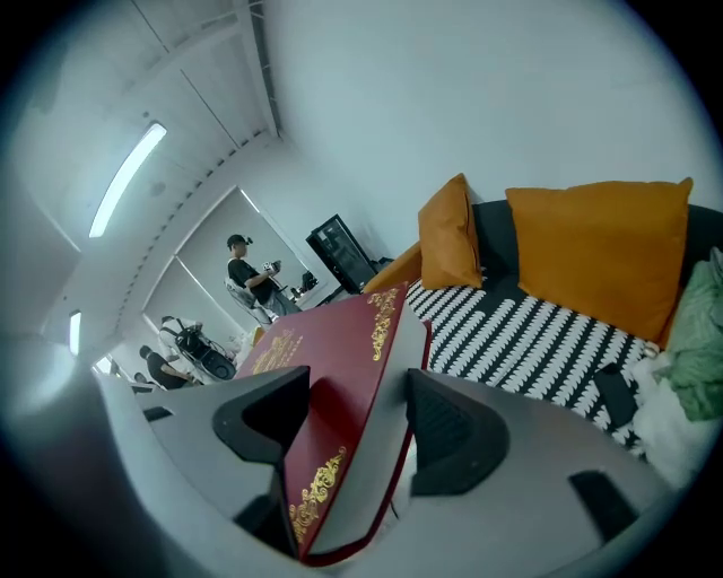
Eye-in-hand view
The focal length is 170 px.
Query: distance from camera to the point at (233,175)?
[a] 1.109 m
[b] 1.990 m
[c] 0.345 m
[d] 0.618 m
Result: [b]
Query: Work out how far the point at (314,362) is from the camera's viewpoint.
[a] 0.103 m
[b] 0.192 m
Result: [a]
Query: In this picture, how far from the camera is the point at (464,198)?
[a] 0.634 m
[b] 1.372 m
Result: [a]
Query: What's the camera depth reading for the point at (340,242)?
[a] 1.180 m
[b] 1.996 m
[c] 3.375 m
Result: [b]
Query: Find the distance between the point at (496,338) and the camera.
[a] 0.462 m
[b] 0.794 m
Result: [a]
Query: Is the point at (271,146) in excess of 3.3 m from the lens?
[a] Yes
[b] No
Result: [b]
